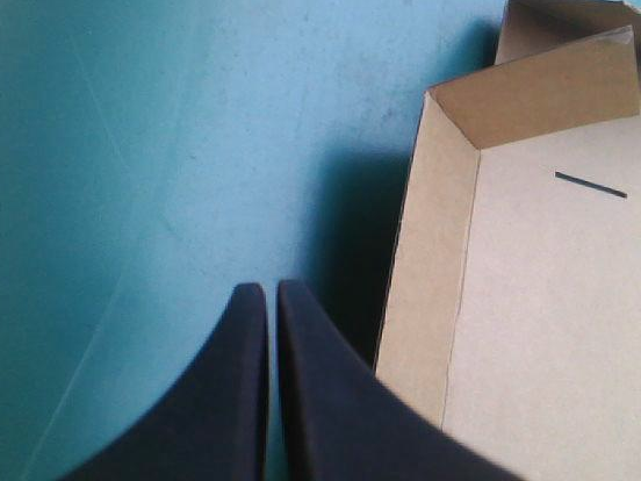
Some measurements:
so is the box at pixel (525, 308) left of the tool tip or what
Nope
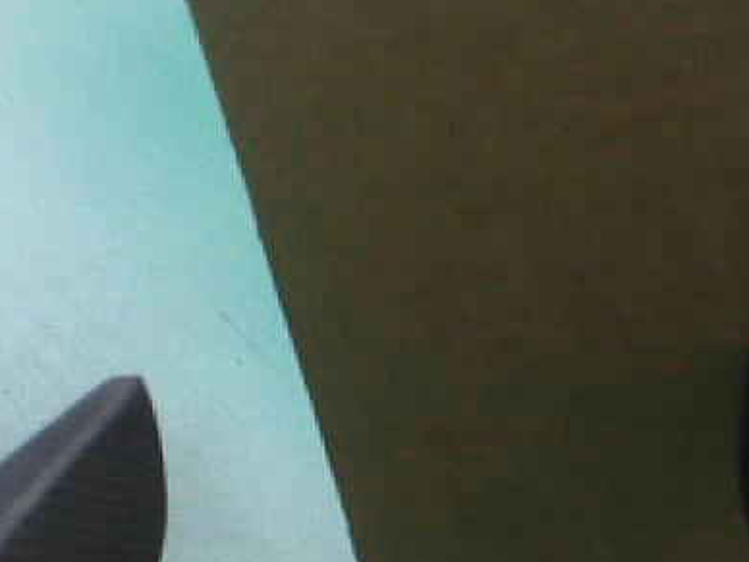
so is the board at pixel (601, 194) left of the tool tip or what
Nope
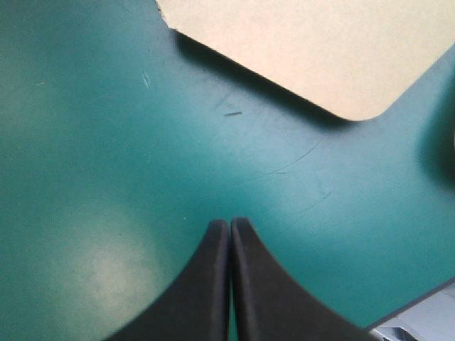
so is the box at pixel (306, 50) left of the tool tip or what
Nope
